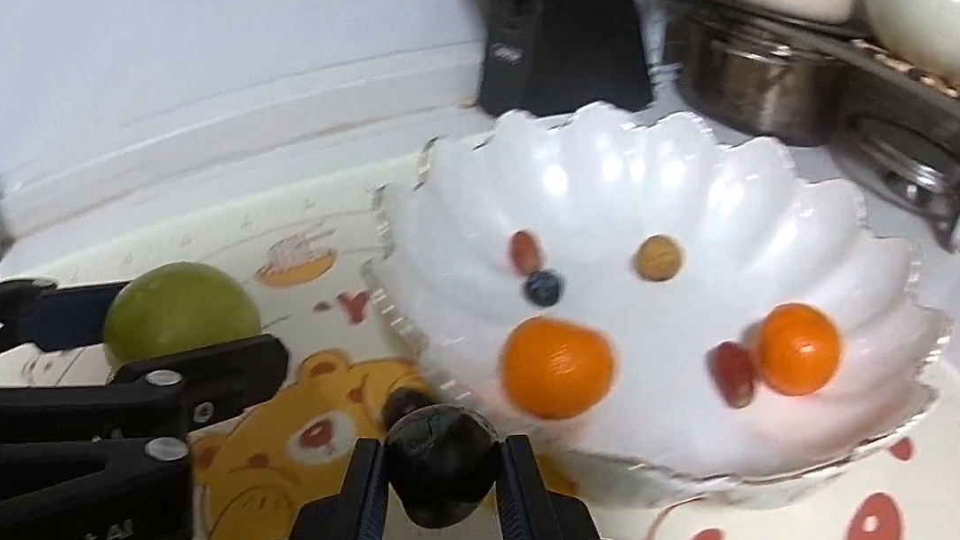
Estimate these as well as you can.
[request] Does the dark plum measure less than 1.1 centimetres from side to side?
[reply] No
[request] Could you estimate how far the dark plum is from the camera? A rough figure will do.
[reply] About 11 centimetres
